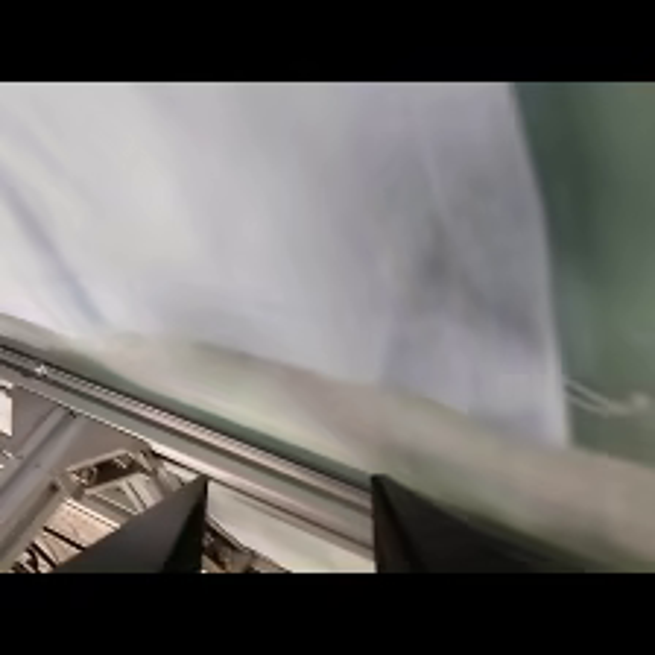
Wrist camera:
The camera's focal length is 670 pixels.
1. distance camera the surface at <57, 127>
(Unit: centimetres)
It's roughly 17.9 cm from the lens.
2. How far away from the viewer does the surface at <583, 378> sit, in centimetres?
I'd say 15.3 cm.
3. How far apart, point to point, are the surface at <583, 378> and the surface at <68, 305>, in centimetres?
I'd say 19.4 cm.
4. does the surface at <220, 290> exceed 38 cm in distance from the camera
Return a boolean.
false
